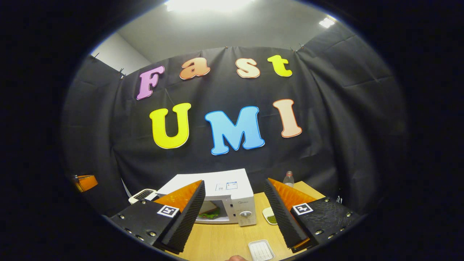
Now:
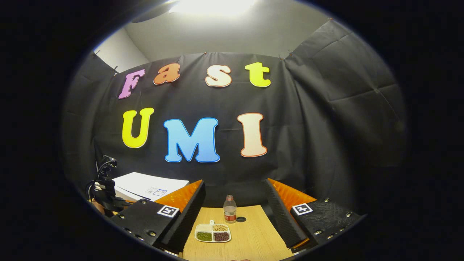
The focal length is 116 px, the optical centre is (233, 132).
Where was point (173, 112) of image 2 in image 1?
[212, 105]
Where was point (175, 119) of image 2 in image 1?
[217, 111]
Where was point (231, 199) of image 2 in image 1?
[290, 175]
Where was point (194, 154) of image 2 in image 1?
[241, 142]
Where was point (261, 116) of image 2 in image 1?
[292, 102]
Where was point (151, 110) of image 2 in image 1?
[187, 105]
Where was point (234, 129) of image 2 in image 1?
[272, 114]
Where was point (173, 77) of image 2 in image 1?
[203, 70]
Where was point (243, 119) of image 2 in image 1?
[278, 105]
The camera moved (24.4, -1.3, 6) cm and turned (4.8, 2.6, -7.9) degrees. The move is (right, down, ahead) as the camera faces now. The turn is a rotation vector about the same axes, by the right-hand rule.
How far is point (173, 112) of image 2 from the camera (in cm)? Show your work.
Same point in image 1: (212, 105)
Lens distortion: too large to triangulate
Depth ≈ 65.7 cm
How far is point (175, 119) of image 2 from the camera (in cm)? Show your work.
Same point in image 1: (217, 111)
Lens distortion: too large to triangulate
Depth ≈ 65.8 cm
